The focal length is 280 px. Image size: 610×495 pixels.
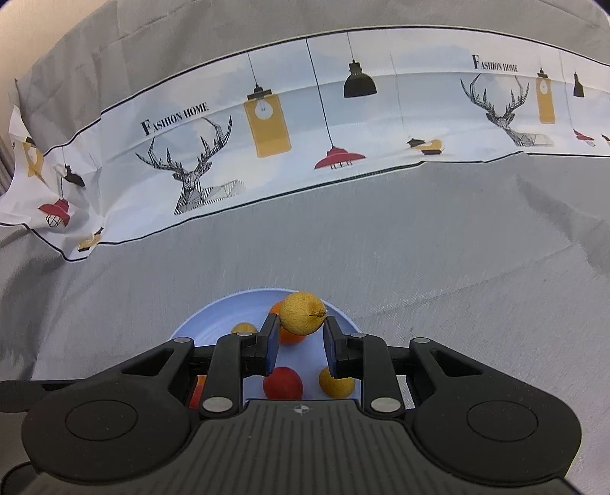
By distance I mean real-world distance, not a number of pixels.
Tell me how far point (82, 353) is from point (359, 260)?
36.7cm

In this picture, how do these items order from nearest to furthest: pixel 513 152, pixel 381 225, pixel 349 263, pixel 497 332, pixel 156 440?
1. pixel 156 440
2. pixel 497 332
3. pixel 349 263
4. pixel 381 225
5. pixel 513 152

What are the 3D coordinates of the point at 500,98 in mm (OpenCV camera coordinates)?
(399, -316, 407)

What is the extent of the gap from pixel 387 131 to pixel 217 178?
0.305 metres

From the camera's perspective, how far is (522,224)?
0.890ft

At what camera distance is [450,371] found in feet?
0.248

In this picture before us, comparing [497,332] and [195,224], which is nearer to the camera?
[497,332]

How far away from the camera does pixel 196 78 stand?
1.288 ft

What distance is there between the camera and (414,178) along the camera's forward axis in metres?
0.363

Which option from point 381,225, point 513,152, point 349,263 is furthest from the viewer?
point 513,152

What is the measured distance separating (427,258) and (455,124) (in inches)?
13.37

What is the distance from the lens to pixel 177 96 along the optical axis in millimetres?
405

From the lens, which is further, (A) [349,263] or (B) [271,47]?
(B) [271,47]

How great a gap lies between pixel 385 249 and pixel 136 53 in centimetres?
51.5

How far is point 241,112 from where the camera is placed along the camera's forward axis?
0.440 metres

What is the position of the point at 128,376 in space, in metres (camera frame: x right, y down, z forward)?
(-0.047, 0.033, 0.061)

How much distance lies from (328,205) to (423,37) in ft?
1.195

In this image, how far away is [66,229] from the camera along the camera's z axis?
15.76 inches

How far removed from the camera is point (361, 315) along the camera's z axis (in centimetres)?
25.3

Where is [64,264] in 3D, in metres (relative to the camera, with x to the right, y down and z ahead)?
(-0.445, 0.017, 0.396)

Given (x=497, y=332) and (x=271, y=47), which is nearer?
(x=497, y=332)

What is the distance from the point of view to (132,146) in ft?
1.436

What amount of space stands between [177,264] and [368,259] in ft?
0.783
